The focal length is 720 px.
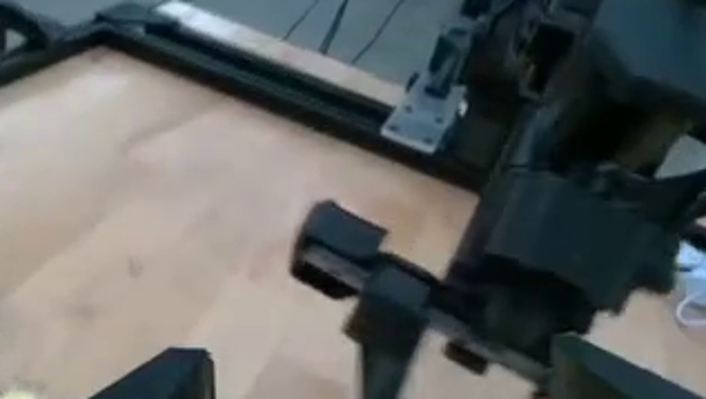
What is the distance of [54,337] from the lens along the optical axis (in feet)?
1.190

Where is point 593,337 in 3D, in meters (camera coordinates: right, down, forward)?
(0.164, 0.095, 0.501)

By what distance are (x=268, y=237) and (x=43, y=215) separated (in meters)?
0.146

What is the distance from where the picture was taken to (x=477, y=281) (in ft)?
0.968

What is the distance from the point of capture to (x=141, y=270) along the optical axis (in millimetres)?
426

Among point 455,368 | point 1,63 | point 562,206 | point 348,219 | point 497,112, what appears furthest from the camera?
point 497,112

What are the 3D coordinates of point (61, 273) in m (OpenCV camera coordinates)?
(-0.168, 0.042, 0.404)

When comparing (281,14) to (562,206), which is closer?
(562,206)

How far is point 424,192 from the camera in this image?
60.9cm

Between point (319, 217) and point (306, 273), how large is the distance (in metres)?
0.039

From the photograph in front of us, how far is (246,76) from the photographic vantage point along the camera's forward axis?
0.666 meters

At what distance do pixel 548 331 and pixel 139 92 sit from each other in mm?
444

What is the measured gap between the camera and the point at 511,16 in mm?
568

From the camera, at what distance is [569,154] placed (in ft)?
0.988

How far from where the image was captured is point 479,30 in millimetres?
598

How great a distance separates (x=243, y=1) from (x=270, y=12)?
15.7 centimetres

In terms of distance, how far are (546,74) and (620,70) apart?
3.08 inches

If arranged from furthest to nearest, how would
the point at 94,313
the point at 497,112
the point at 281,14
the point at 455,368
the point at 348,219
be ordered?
1. the point at 281,14
2. the point at 497,112
3. the point at 455,368
4. the point at 94,313
5. the point at 348,219

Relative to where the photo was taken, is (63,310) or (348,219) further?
(63,310)

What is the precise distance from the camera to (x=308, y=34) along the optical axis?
3.259 m

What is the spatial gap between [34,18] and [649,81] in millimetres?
523

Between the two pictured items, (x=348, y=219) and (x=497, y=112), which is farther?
(x=497, y=112)

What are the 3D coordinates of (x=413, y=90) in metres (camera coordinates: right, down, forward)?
(0.058, -0.107, 0.726)
